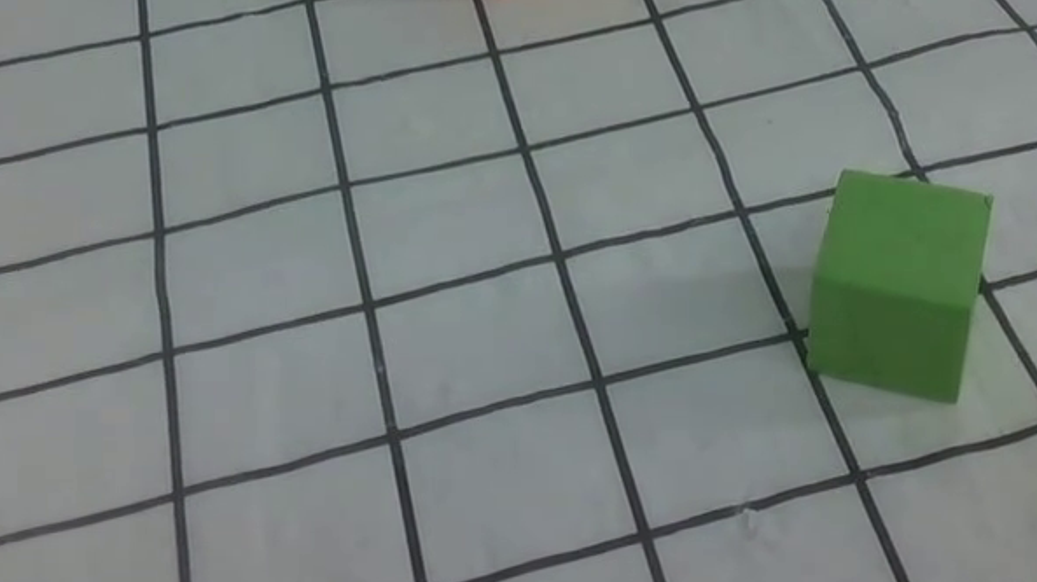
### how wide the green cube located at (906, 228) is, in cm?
3.4 cm

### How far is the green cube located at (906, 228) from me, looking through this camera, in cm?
34.8 cm

